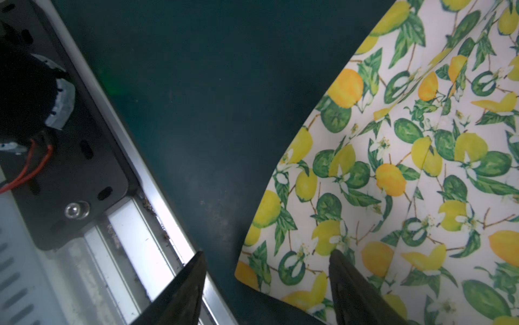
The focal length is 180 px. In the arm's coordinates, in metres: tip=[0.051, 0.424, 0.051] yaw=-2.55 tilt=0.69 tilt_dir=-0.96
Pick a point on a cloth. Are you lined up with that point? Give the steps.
Cloth: pixel (393, 184)
Going straight down, the gripper lands at: (264, 245)
Error right in the picture: about 0.098 m
Error up in the picture: about 0.040 m
Picture right, in the arm's axes = (cos(yaw), sin(yaw)) = (cos(-2.55), sin(-2.55)) = (-0.830, -0.558)
Picture up, in the arm's axes = (-sin(yaw), cos(yaw)) = (0.558, -0.830)
Move = error right * picture right + error up * picture up = 0.098 * (-0.830, -0.558) + 0.040 * (0.558, -0.830) = (-0.059, -0.088) m
Goal = tip + move = (0.051, 0.424) + (-0.059, -0.088) = (-0.008, 0.336) m
Length of the move = sqrt((-0.059)^2 + (-0.088)^2) = 0.106 m
Lined up (within 0.02 m)? 0.106 >= 0.02, so no
